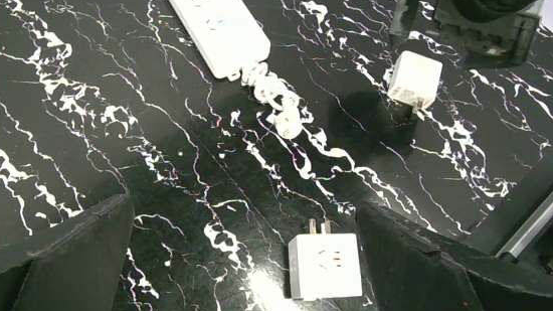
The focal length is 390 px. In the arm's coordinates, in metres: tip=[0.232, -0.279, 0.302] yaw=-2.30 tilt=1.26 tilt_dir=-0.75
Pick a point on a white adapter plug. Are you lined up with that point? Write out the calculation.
White adapter plug: at (414, 82)
Where the gripper would land if lowered straight down: (224, 282)
Error right in the image ≈ 0.227 m
Error up in the image ≈ 0.239 m
Image right, in the arm's axes = (cos(yaw), sin(yaw)) = (cos(-2.30), sin(-2.30)) = (-0.666, -0.746)
Image up, in the arm's axes = (-sin(yaw), cos(yaw)) = (0.746, -0.666)
Move = error right × image right + error up × image up = 0.227 × (-0.666, -0.746) + 0.239 × (0.746, -0.666) = (0.027, -0.329) m
New position = tip + move = (0.232, -0.279) + (0.027, -0.329) = (0.259, -0.608) m
Length of the move = √(0.027² + (-0.329)²) = 0.330 m
Lined up (within 0.02 m)? 0.330 ≥ 0.02, so no
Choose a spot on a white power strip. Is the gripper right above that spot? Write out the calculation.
White power strip: at (231, 41)
Where the gripper would land if lowered straight down: (224, 282)
Error right in the image ≈ -0.003 m
Error up in the image ≈ 0.284 m
Image right, in the arm's axes = (cos(yaw), sin(yaw)) = (cos(-2.30), sin(-2.30)) = (-0.666, -0.746)
Image up, in the arm's axes = (-sin(yaw), cos(yaw)) = (0.746, -0.666)
Move = error right × image right + error up × image up = -0.003 × (-0.666, -0.746) + 0.284 × (0.746, -0.666) = (0.214, -0.187) m
New position = tip + move = (0.232, -0.279) + (0.214, -0.187) = (0.446, -0.466) m
Length of the move = √(0.214² + (-0.187)²) = 0.284 m
Lined up (within 0.02 m)? 0.284 ≥ 0.02, so no
